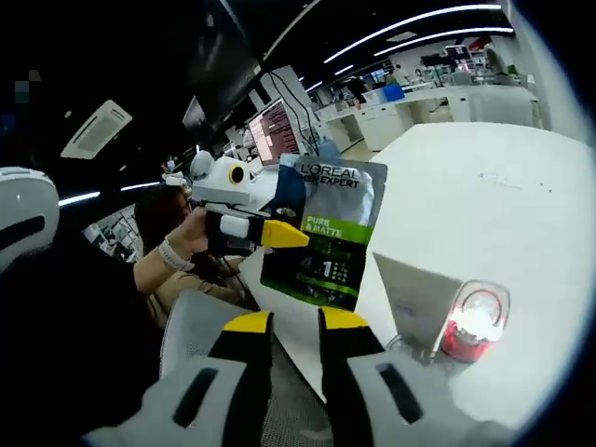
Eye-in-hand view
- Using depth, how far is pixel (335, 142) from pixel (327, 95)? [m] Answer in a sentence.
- The segment joining pixel (335, 142) and pixel (327, 95) has a length of 2.689 m.
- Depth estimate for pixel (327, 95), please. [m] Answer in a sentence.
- Seen from the camera, pixel (327, 95) lies at a depth of 4.889 m.
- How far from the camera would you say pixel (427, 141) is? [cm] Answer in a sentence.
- Pixel (427, 141) sits 62.4 cm from the camera.
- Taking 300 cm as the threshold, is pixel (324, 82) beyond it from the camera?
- yes
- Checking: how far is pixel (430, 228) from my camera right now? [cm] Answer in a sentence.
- Looking through the camera, pixel (430, 228) is about 31.8 cm away.
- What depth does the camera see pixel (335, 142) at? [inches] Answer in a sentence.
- Measured from the camera, pixel (335, 142) is 135.2 in away.
